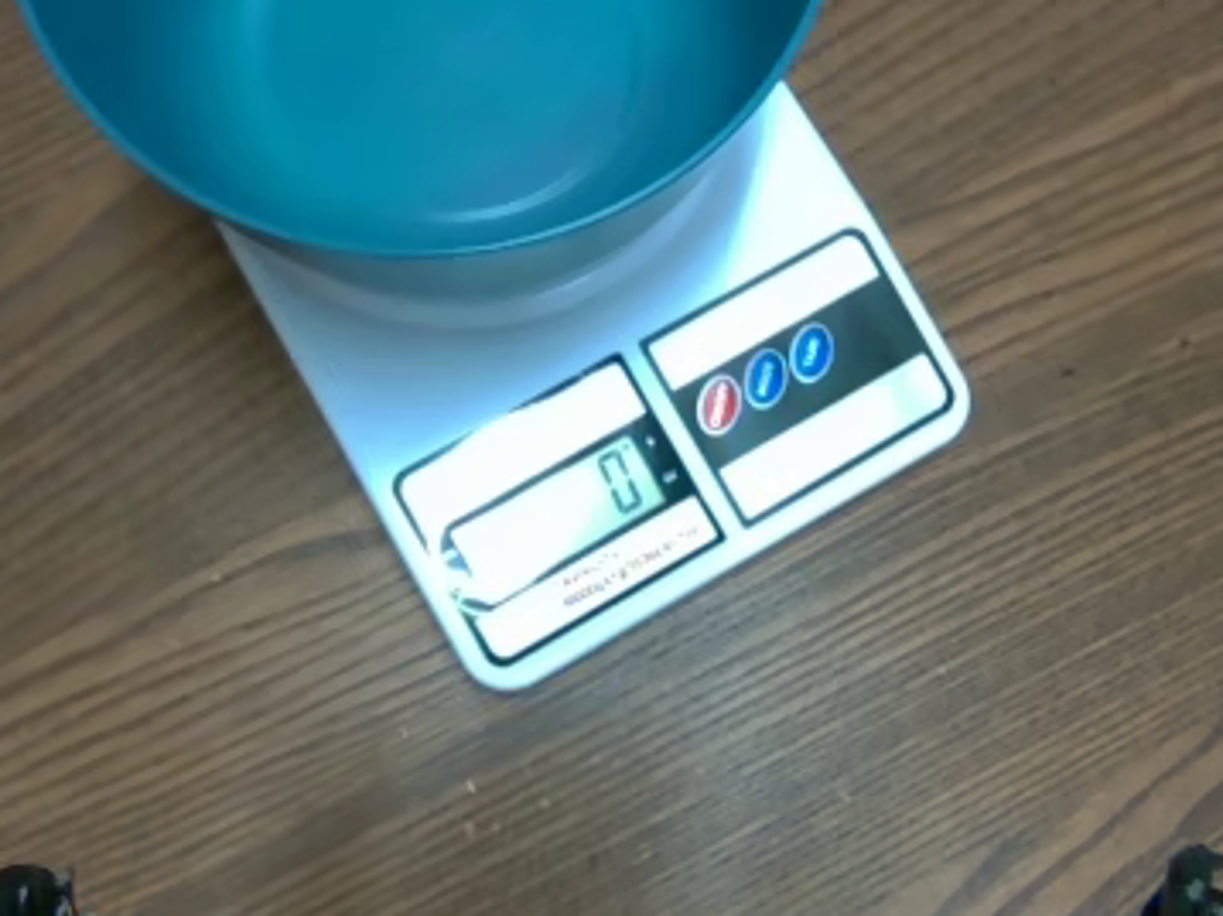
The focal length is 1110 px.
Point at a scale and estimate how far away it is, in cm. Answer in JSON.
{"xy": [606, 422], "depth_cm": 28.5}
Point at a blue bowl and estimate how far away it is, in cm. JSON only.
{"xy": [401, 87], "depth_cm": 27.9}
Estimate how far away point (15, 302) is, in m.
0.306
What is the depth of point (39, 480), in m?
0.297
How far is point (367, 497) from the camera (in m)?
0.300
